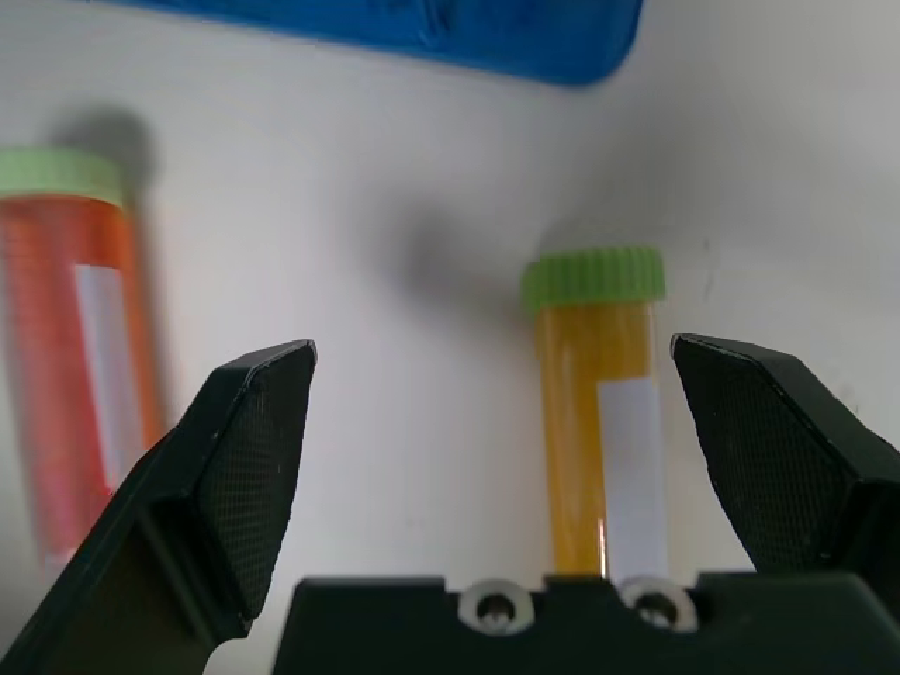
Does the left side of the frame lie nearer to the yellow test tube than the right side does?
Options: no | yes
no
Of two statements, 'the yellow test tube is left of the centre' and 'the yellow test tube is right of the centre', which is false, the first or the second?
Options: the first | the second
the first
